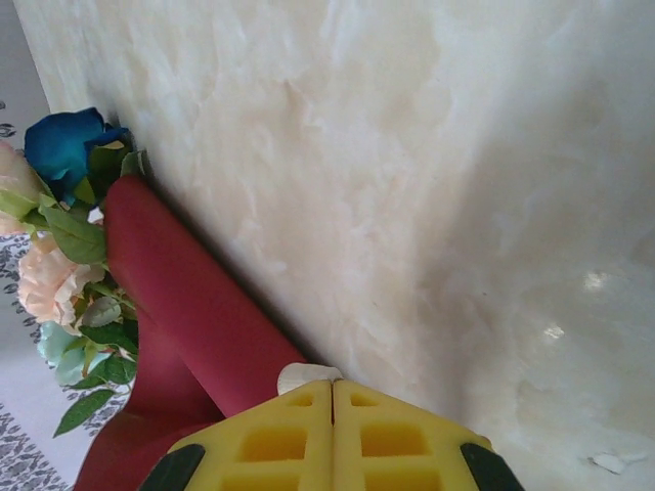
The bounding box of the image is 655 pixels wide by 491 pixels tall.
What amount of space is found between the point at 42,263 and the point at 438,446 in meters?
0.264

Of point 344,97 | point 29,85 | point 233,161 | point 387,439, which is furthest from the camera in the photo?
point 29,85

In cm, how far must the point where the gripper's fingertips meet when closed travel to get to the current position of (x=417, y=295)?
6.2

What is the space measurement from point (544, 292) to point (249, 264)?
0.157 m

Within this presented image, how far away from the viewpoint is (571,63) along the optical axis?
0.273 ft

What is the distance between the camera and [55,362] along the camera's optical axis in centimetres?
31.8

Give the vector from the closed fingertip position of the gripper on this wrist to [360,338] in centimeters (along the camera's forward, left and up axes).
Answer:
(8.6, -1.4, -0.4)

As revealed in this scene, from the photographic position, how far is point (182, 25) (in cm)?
17.6

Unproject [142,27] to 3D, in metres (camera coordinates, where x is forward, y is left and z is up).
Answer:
(0.202, 0.094, 0.113)

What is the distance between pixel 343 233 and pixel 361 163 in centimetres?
3.2

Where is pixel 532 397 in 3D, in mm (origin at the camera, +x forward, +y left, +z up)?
(126, -65, -47)

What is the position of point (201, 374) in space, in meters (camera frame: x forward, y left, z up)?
(0.201, 0.063, -0.063)

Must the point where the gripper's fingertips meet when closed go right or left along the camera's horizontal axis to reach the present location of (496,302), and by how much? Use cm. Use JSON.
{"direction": "right", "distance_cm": 5.0}

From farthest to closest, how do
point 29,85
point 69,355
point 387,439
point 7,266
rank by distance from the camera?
point 7,266, point 29,85, point 69,355, point 387,439

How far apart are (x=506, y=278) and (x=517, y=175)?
0.031m

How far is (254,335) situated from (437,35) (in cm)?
15.1

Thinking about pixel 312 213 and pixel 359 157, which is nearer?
pixel 359 157

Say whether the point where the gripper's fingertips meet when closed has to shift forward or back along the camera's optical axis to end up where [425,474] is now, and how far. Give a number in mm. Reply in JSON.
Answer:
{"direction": "back", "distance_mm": 35}

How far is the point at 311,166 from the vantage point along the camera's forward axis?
155 mm

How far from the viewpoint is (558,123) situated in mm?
90

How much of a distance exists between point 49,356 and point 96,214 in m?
0.143

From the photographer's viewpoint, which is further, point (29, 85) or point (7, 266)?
point (7, 266)

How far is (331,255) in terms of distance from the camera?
0.169 m

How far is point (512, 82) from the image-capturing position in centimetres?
9.3

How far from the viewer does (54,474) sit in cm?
67.6

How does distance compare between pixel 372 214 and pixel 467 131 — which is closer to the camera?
pixel 467 131

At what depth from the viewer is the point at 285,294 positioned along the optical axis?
0.211 meters
